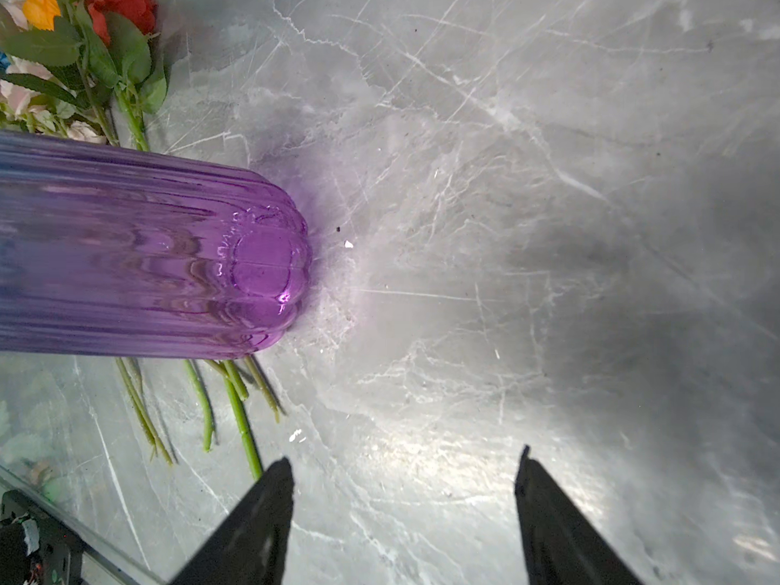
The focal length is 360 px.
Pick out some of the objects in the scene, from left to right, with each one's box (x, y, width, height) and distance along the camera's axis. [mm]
1. pink flower: [0, 57, 53, 58], 342 mm
2. pink flower: [67, 120, 39, 24], 358 mm

